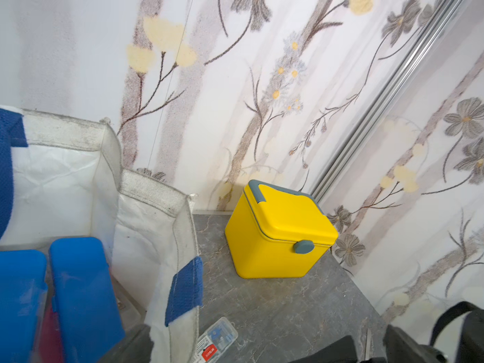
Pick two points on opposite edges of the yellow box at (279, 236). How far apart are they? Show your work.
True size ≈ 23.2 cm
Edge pixels: (228, 222), (326, 250)
Apparent size = √((326 − 228)² + (250 − 222)²) = 102 px
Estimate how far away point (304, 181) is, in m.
0.817
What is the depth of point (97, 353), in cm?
22.0
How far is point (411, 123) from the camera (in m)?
0.682
